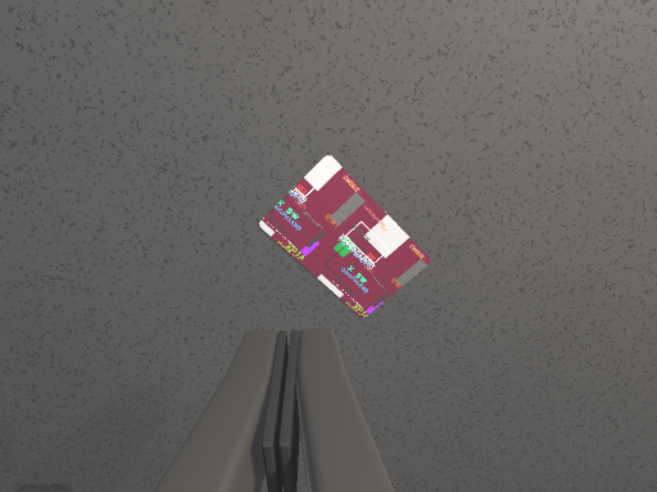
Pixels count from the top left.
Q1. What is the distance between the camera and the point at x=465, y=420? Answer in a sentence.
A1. The camera is separated from the point at x=465, y=420 by 26.8 cm.

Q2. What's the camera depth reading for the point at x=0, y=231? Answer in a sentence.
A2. The point at x=0, y=231 lies at roughly 20.1 cm from the camera.

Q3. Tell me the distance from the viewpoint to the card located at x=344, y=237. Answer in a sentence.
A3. The distance between the lens and the card located at x=344, y=237 is 21.1 cm.

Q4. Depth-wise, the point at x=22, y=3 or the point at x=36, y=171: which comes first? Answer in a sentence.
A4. Of the point at x=22, y=3 and the point at x=36, y=171, nearest the camera position is the point at x=22, y=3.

